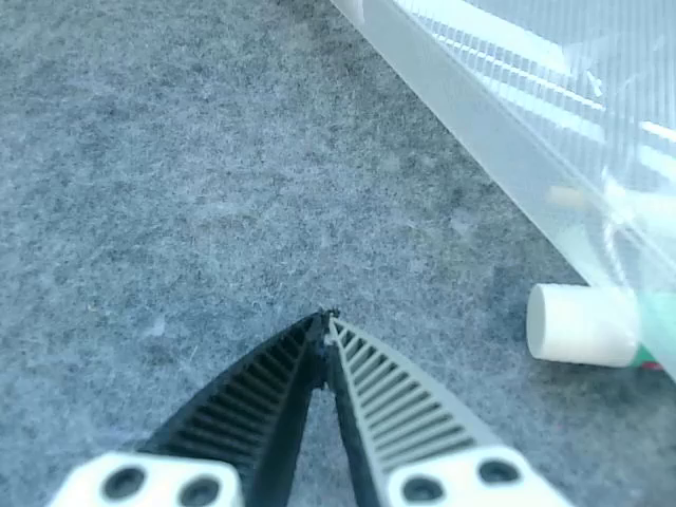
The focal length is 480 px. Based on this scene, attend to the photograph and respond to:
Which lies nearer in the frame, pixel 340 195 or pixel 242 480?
pixel 242 480

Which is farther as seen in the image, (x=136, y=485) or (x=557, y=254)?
(x=557, y=254)

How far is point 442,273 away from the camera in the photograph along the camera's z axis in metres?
0.14

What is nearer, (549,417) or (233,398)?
(233,398)

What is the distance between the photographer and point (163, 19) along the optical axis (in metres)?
0.18

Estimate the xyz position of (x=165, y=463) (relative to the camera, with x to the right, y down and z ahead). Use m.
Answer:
(-0.026, 0.032, 0.073)

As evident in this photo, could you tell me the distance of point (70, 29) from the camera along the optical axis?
185 millimetres

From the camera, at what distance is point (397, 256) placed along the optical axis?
0.478ft

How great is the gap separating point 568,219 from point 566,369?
0.141 ft

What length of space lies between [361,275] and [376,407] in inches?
2.25

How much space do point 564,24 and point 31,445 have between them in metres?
0.22

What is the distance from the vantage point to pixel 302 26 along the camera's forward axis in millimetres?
170

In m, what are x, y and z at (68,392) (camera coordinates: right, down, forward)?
(-0.085, 0.044, 0.151)

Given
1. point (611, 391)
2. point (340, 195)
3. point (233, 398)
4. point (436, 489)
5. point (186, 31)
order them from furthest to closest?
point (186, 31) → point (340, 195) → point (611, 391) → point (233, 398) → point (436, 489)

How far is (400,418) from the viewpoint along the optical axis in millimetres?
90

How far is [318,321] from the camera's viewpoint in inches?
5.26

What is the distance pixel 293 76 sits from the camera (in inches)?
6.52

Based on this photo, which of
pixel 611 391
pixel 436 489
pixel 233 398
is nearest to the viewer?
pixel 436 489

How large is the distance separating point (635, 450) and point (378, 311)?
0.08 metres

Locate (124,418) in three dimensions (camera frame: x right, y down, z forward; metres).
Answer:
(-0.065, 0.050, 0.147)

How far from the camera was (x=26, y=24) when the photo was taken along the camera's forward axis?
0.19m

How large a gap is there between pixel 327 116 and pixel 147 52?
7.5 centimetres

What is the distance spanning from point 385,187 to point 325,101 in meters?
0.04
